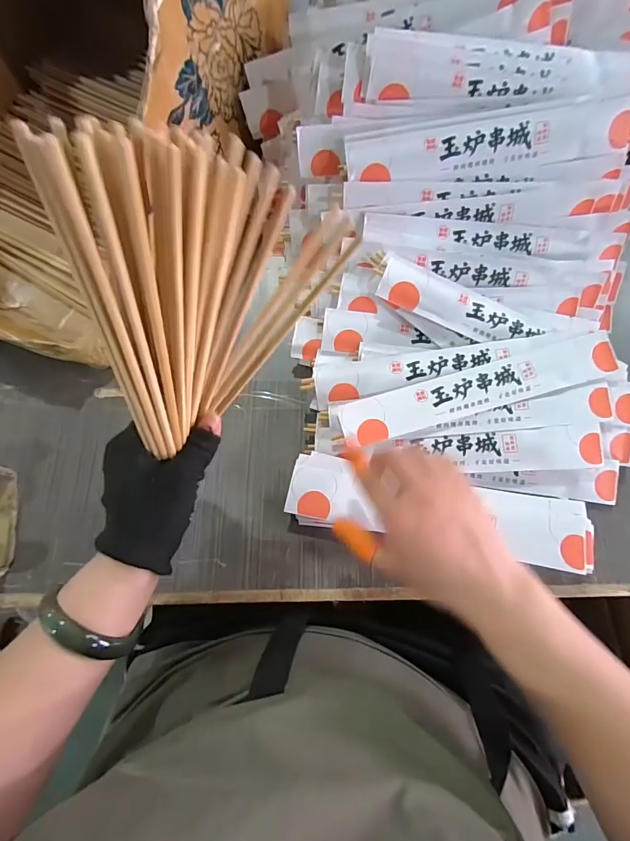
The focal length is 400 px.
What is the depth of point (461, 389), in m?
0.394
